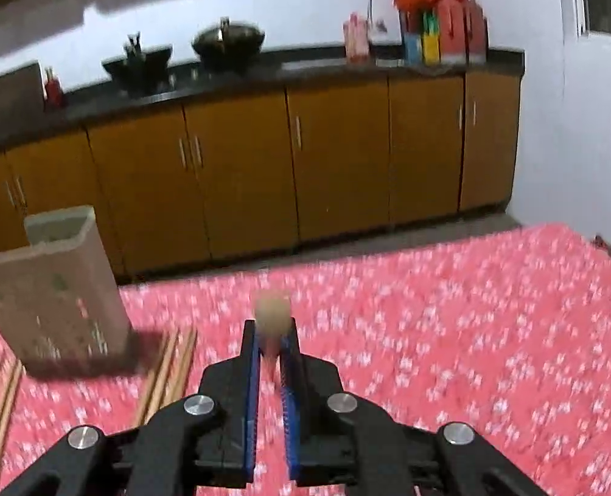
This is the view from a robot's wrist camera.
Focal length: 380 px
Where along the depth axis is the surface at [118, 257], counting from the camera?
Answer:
1.435 metres
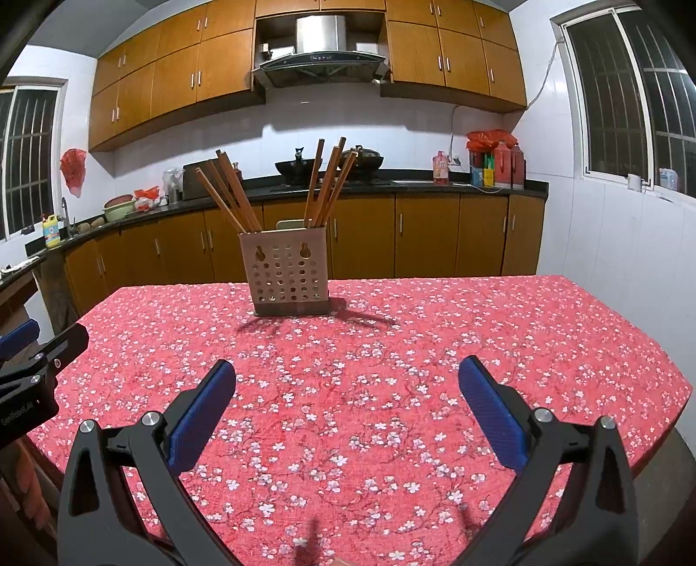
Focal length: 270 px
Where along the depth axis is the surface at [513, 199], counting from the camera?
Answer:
1.486 metres
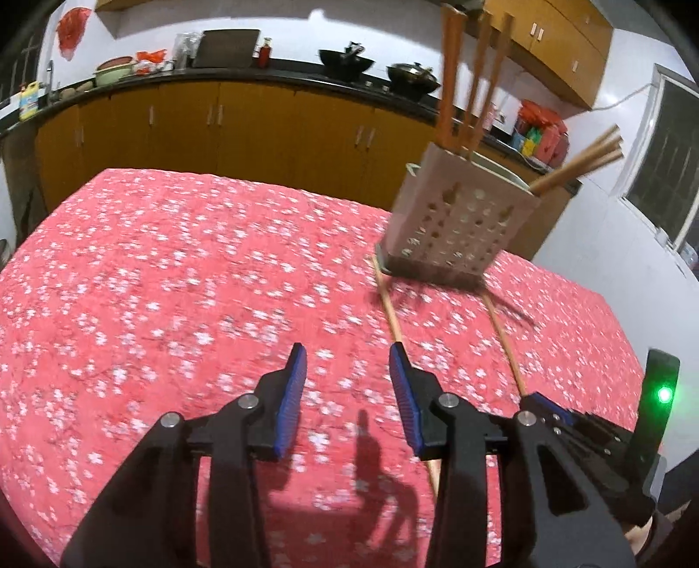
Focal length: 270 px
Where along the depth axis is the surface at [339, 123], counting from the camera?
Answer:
1.117 metres
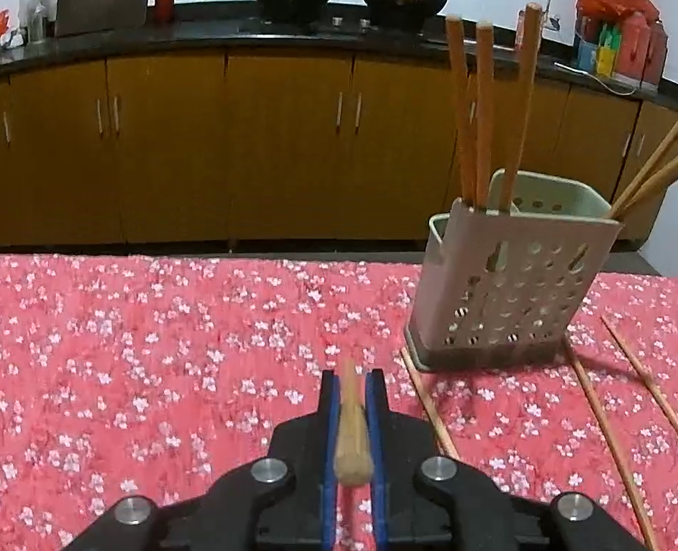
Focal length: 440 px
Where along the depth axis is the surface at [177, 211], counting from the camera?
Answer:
1.421 metres
